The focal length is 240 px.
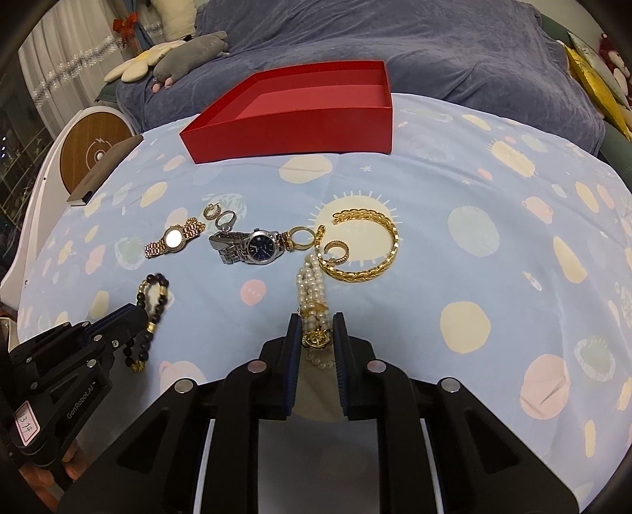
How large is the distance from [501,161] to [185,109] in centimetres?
108.7

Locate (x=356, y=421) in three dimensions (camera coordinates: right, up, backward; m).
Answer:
(0.021, -0.085, -0.104)

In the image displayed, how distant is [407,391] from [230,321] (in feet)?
0.389

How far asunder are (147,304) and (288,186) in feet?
0.526

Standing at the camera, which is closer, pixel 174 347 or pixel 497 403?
pixel 497 403

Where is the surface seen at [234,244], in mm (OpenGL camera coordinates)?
(-60, 9, -172)

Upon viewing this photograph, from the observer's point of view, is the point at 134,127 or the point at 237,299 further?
the point at 134,127

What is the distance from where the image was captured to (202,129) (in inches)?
8.88

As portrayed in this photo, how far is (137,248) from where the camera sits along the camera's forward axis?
0.202m

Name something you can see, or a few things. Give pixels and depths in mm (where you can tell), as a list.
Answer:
- gold cuff bangle (371, 245)
- silver watch (253, 245): 164 mm
- pearl bracelet (312, 285)

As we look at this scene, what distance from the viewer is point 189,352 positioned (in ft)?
0.451

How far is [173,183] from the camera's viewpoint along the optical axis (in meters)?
0.255

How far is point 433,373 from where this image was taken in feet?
0.363

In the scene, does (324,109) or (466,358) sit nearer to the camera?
(466,358)

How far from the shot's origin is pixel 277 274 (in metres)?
0.162

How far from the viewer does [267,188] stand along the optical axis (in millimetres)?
214

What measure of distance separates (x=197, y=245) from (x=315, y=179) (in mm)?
118

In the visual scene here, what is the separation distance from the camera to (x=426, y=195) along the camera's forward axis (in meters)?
0.181
